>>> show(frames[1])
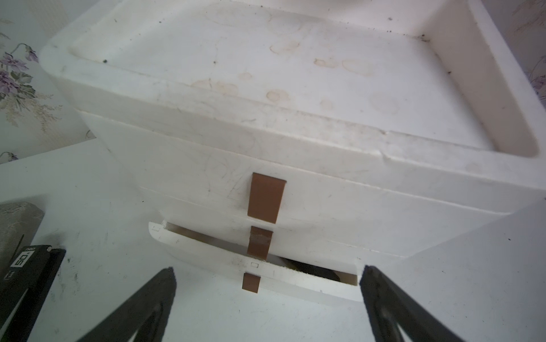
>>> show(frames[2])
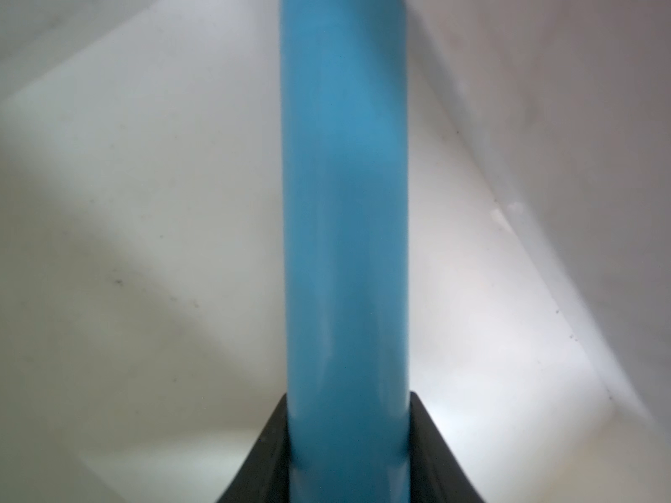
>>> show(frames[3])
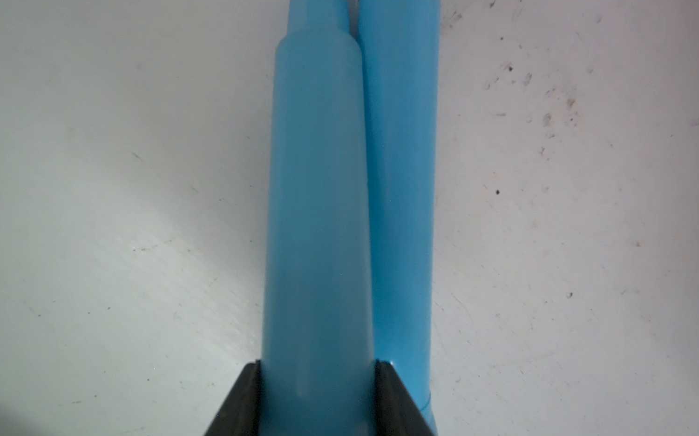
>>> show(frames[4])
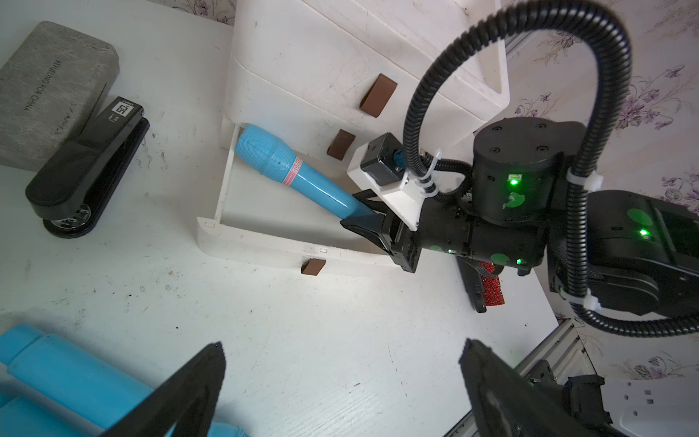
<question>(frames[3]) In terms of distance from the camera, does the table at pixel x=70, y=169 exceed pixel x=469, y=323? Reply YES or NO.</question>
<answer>NO</answer>
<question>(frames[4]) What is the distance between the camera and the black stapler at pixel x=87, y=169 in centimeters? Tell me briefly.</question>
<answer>Somewhere near 22.6 centimeters.</answer>
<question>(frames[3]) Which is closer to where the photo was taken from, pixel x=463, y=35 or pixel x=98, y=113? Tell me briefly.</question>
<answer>That would be pixel x=98, y=113.</answer>
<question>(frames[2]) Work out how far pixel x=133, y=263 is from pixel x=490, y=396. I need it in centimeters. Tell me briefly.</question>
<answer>My estimate is 15.7 centimeters.</answer>
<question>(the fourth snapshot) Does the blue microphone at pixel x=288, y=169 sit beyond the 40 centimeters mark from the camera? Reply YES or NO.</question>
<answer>NO</answer>
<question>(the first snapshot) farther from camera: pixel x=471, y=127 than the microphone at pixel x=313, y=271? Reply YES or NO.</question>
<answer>NO</answer>
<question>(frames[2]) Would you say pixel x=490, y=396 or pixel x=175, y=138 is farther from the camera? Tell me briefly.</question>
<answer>Farther: pixel x=490, y=396</answer>
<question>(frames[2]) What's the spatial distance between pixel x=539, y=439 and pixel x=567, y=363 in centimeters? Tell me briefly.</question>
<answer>About 3.7 centimeters apart.</answer>
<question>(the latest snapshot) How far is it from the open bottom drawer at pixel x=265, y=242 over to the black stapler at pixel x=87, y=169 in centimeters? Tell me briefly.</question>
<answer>~17.0 centimeters</answer>
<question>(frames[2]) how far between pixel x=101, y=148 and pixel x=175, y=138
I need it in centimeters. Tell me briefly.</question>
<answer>2.2 centimeters</answer>
